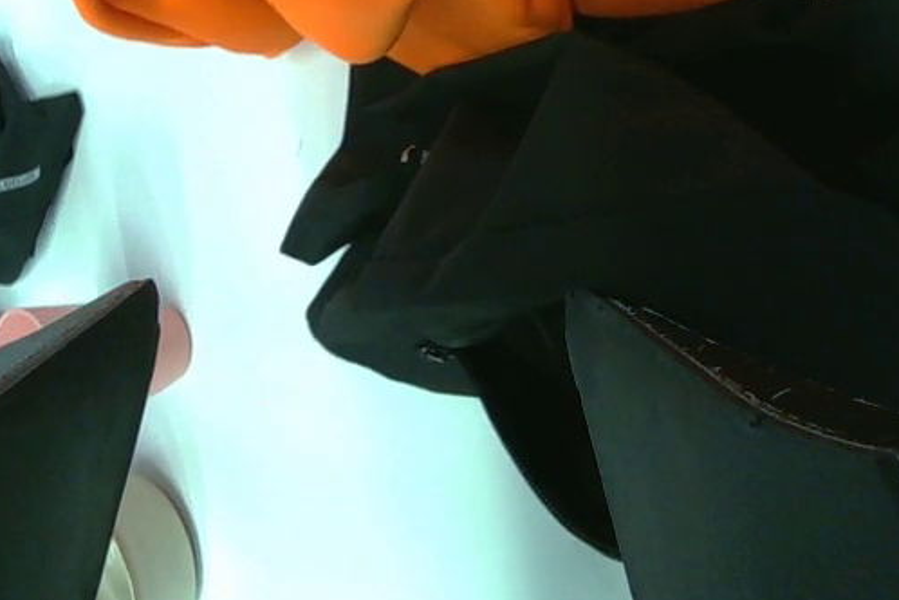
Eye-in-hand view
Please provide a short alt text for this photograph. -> Gripper above dark and orange fabric items
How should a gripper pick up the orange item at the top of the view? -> As it appears to be soft fabric, it should be pinched gently by a fold and lifted slowly.
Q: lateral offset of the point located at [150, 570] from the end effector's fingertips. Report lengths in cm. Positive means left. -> 13
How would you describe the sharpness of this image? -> Somewhat soft and slightly blurred
